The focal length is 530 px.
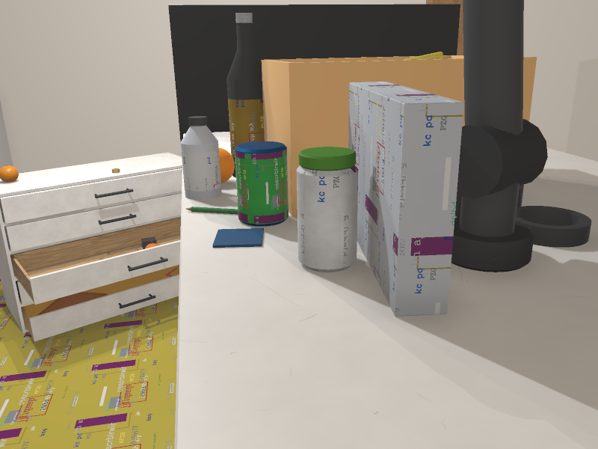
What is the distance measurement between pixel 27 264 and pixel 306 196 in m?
1.685

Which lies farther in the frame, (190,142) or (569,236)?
(190,142)

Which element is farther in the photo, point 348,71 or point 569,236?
point 348,71

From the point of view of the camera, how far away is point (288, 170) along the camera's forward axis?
78.4 cm

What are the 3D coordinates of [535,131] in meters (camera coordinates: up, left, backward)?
(0.103, -0.261, -0.581)

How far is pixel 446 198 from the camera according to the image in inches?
18.04

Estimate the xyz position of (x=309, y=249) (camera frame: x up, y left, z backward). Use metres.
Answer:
(-0.028, -0.011, -0.585)

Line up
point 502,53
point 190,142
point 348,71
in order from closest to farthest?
point 502,53, point 348,71, point 190,142

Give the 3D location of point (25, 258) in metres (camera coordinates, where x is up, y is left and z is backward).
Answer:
(-0.123, 0.991, -1.905)

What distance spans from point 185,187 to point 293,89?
275mm

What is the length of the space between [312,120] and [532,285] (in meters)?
0.367

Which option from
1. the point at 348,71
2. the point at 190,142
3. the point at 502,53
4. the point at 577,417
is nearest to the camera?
the point at 577,417

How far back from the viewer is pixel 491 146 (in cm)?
54.2

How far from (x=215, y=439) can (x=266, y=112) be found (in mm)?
699

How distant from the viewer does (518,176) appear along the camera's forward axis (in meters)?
0.565

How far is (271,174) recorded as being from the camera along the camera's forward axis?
72.4cm

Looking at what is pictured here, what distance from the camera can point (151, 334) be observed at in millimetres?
1897

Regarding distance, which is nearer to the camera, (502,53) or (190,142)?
(502,53)

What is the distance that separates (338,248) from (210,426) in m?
0.270

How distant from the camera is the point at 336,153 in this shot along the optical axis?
1.848 ft

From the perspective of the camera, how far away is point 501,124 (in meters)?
0.554

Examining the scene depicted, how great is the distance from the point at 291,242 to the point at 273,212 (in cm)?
7.3

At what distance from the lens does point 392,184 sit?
479 millimetres
